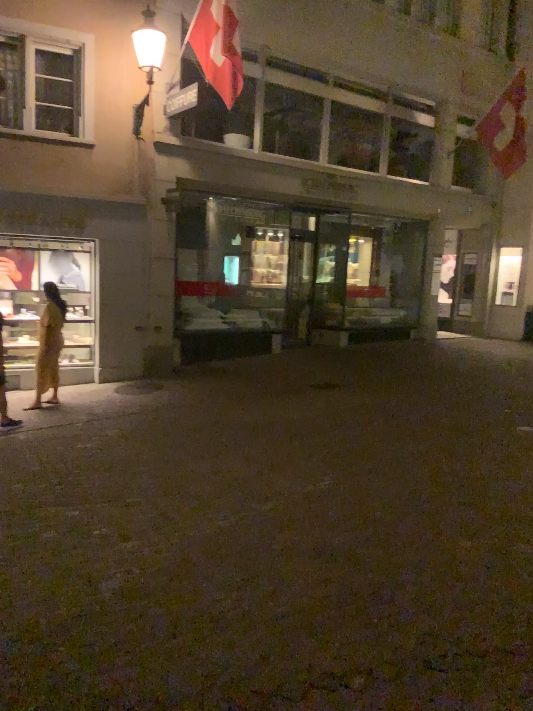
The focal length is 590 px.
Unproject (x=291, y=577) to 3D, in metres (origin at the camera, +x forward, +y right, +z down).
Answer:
(3.12, 0.14, 1.21)

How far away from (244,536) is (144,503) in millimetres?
974

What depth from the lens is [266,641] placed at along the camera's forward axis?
102 inches

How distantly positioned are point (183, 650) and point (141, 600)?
50cm

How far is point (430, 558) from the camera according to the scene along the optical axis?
3273 mm

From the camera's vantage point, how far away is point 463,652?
96.4 inches

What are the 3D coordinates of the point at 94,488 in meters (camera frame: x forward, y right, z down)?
(4.61, -1.33, 1.10)

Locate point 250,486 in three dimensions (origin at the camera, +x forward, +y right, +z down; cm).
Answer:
(456, -12, 107)

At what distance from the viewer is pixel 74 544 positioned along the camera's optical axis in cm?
365

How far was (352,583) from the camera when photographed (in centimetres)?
304

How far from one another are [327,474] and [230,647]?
2297 millimetres

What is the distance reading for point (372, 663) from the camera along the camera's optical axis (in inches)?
94.7

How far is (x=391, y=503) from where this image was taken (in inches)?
162

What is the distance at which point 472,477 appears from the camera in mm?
4500

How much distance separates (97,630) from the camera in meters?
2.73
